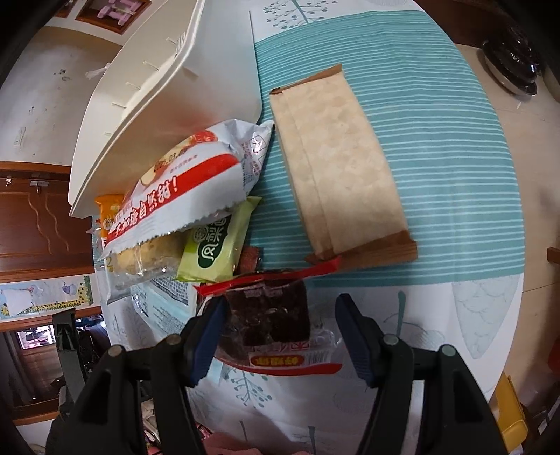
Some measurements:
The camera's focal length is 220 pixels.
The straight-line distance between the surface at (259, 284) and the surface at (305, 255) is 4 centimeters.
The range from the camera to the surface at (440, 316) is 9 centimeters.
The surface at (193, 393) and the surface at (440, 316) are 27 centimeters apart.
In camera coordinates, the surface at (193, 393) has a depth of 20 centimeters.
